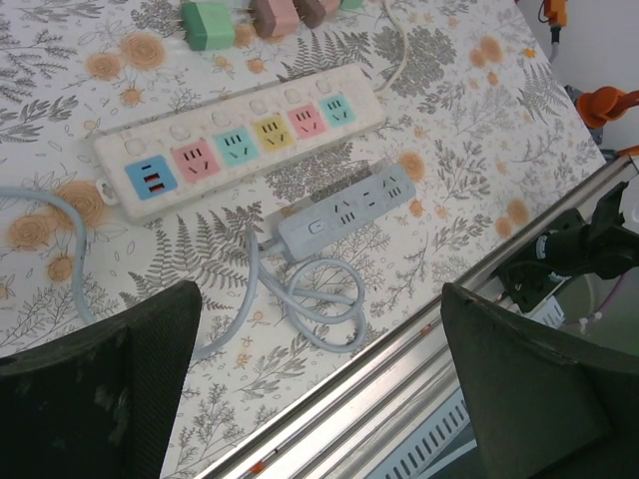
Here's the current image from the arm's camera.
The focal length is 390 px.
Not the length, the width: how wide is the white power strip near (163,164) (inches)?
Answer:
3.2 inches
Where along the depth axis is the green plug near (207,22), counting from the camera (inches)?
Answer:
15.7 inches
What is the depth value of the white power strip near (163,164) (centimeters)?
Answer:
34.6 centimeters
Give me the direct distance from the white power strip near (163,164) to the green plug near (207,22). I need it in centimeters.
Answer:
16.7 centimeters
